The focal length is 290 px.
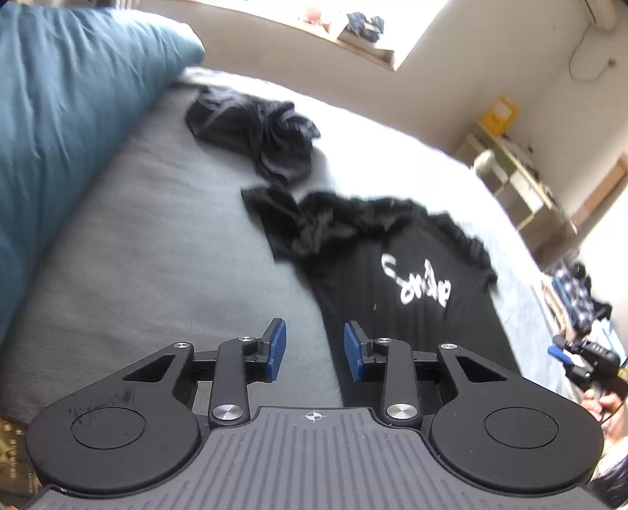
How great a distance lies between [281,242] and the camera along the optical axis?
0.405 meters

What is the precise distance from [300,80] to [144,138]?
3.713 ft

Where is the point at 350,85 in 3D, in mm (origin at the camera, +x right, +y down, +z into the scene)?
(188, -931, 1348)

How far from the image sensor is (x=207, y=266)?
34.1cm

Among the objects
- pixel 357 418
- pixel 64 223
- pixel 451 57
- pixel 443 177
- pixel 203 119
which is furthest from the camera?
pixel 451 57

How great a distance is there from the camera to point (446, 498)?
37 mm

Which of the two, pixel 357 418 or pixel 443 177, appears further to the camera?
pixel 443 177

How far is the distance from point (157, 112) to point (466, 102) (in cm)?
176.6

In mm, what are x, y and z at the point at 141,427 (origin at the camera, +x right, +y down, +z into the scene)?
(-40, 38, 51)

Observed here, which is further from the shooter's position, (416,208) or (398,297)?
(416,208)

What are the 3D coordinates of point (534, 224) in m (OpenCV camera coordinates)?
(1.286, -0.220, 1.365)

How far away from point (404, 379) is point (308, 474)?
41 millimetres

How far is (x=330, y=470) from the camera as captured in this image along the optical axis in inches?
1.87

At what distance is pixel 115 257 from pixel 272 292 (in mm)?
201

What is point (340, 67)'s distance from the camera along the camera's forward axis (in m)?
1.256

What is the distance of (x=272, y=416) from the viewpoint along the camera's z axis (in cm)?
6.4

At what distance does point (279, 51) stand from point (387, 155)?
0.858 m

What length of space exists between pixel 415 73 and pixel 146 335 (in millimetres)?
1707

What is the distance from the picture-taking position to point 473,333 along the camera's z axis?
0.486 meters

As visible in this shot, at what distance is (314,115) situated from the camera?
746mm

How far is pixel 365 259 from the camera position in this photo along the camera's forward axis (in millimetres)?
459

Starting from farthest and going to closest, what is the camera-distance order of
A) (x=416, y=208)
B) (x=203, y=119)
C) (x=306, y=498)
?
(x=416, y=208)
(x=203, y=119)
(x=306, y=498)

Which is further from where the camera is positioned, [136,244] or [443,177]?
[443,177]
